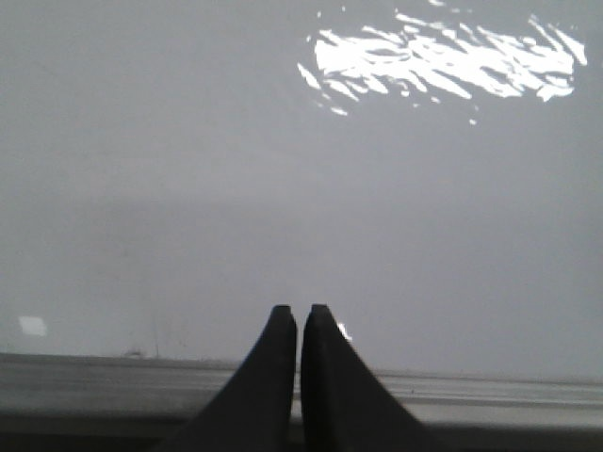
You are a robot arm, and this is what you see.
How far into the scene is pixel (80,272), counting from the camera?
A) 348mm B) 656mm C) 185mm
C
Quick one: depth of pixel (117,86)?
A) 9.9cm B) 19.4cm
B
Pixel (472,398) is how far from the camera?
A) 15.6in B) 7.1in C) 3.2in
B
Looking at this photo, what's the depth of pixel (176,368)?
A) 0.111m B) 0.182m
B
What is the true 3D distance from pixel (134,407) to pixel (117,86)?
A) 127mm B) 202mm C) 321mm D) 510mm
A
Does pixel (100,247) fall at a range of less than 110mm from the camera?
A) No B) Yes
A
